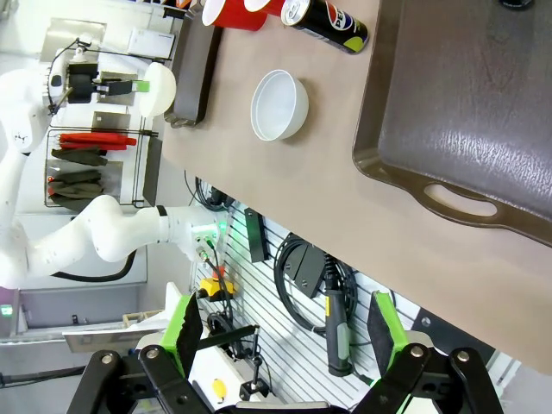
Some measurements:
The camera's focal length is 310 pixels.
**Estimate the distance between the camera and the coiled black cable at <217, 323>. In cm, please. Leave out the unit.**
92.6

